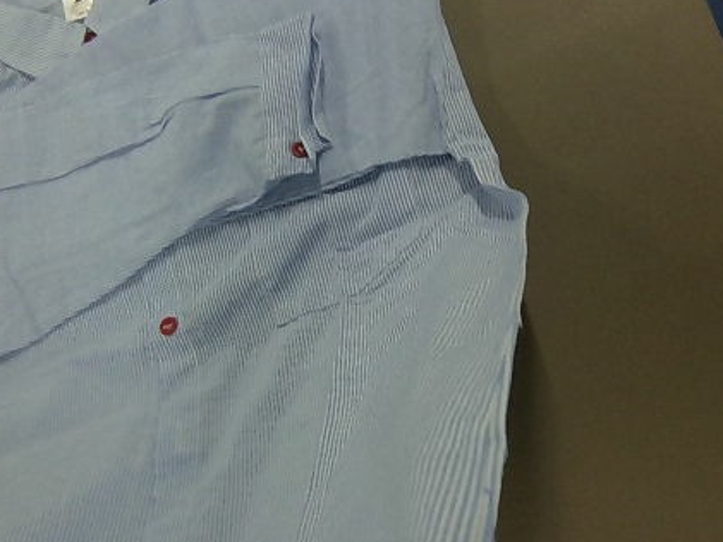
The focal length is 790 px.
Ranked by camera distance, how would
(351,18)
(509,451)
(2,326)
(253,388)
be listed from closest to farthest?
(509,451), (253,388), (351,18), (2,326)

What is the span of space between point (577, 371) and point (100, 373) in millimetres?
308

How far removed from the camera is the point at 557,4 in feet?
1.642

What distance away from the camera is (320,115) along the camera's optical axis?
1.732ft

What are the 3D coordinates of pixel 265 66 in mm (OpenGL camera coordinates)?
(-67, 143, -549)

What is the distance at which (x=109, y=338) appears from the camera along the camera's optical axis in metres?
0.539

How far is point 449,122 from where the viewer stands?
499 mm

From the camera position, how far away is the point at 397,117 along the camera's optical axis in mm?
514

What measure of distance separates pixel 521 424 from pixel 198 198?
0.262 m

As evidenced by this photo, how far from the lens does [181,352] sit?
51.7 cm

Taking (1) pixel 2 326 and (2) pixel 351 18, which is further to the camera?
(1) pixel 2 326

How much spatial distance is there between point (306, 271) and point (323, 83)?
131mm

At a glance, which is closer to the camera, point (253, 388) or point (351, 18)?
point (253, 388)

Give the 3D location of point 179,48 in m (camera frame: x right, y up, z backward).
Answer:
(-0.132, 0.162, -0.573)

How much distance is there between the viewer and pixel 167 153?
0.560 m

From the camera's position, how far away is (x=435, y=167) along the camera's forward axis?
49.9 centimetres

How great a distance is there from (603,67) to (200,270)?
0.289 metres

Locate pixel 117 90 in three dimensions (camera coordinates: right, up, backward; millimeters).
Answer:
(-180, 134, -583)

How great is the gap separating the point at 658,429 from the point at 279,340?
0.755 ft

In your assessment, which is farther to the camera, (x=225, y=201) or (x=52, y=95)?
(x=52, y=95)

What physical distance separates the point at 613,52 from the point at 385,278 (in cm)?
19.8

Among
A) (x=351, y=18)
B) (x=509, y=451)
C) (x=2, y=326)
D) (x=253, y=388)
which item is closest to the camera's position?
(x=509, y=451)

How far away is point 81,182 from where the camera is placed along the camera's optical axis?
1.895 feet
